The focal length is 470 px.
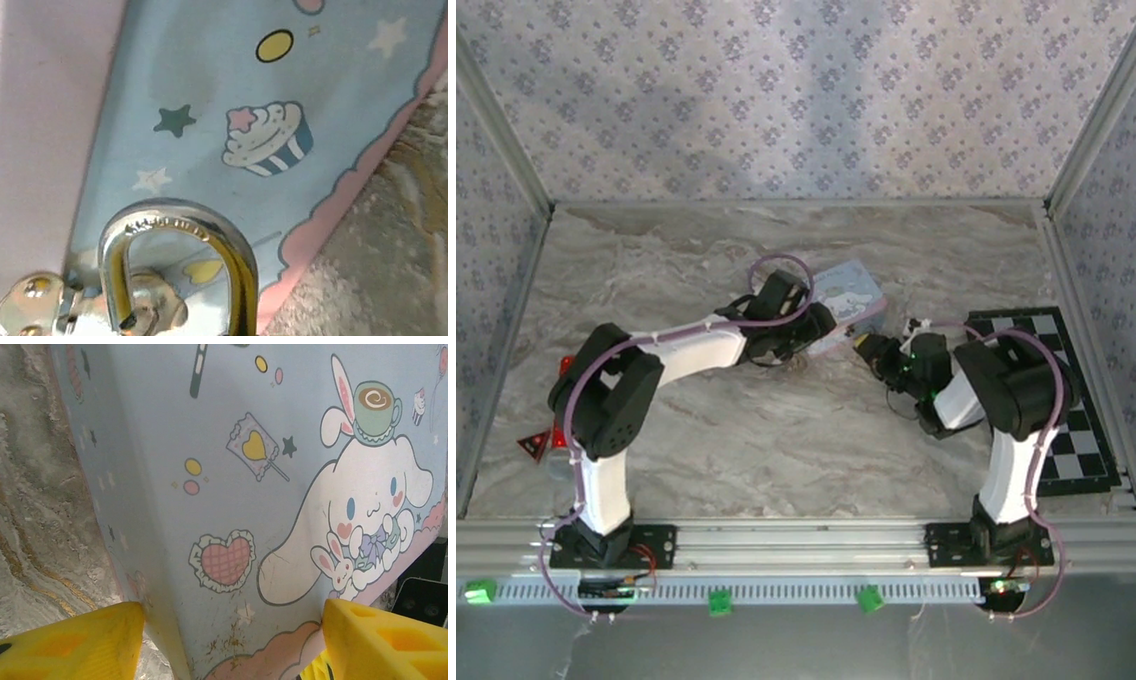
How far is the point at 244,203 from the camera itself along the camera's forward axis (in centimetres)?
9.8

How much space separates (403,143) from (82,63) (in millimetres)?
62

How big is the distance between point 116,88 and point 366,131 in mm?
49

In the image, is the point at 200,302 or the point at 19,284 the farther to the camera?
the point at 200,302

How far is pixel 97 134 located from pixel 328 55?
0.042 metres

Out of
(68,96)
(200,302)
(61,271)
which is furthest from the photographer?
(200,302)

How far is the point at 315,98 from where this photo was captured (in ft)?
0.282

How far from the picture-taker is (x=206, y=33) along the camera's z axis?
74 millimetres

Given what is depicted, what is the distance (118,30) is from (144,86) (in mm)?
10

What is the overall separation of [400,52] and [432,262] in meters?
0.039

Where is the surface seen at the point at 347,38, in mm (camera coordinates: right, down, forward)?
(21, -22, 80)

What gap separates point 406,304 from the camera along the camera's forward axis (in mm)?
88

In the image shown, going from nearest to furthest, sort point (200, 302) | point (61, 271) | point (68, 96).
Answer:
point (68, 96)
point (61, 271)
point (200, 302)

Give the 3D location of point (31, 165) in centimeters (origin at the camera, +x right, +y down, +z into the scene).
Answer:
(-3.2, 0.0, 7.9)

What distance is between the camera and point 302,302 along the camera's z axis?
118 millimetres

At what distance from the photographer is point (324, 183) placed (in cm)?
9.9

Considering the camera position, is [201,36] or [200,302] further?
[200,302]

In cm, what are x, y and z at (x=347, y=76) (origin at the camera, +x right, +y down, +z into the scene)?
(2.2, -1.7, 8.4)

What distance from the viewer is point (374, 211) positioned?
0.321 ft

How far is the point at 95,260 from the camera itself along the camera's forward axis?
9.6 centimetres

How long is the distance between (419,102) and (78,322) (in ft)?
0.283

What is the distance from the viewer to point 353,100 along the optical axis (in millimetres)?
87
